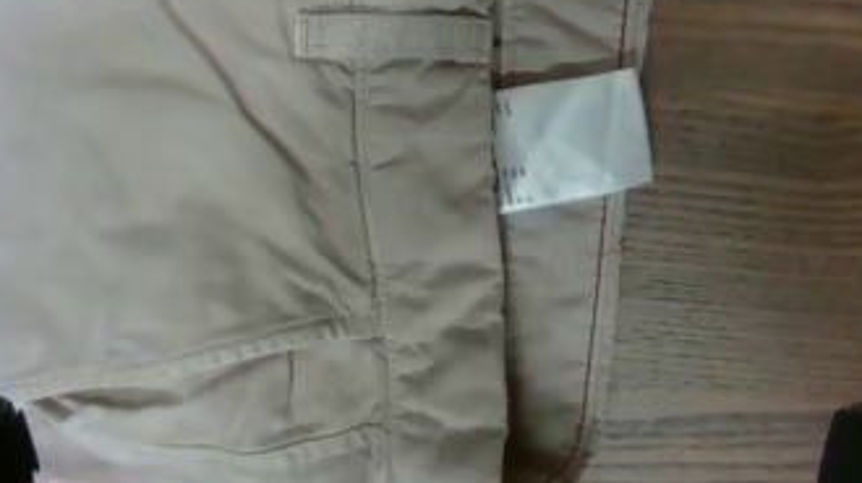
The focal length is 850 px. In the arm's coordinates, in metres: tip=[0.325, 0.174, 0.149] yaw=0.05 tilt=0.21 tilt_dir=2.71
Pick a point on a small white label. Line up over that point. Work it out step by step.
Small white label: pixel (570, 124)
Where the gripper would land: (535, 84)
Error right in the picture: about 0.010 m
Error up in the picture: about -0.011 m
Picture right, in the arm's axes = (cos(yaw), sin(yaw)) = (cos(0.05), sin(0.05)) = (0.999, 0.050)
Picture up, in the arm's axes = (-sin(yaw), cos(yaw)) = (-0.050, 0.999)
Move = error right * picture right + error up * picture up = 0.010 * (0.999, 0.050) + (-0.011) * (-0.050, 0.999) = (0.011, -0.010) m
Goal = tip + move = (0.325, 0.174) + (0.011, -0.010) = (0.336, 0.164) m
Length of the move = sqrt(0.011^2 + (-0.010)^2) = 0.015 m
Lined up before the move (within 0.02 m)? 0.015 < 0.02, so yes
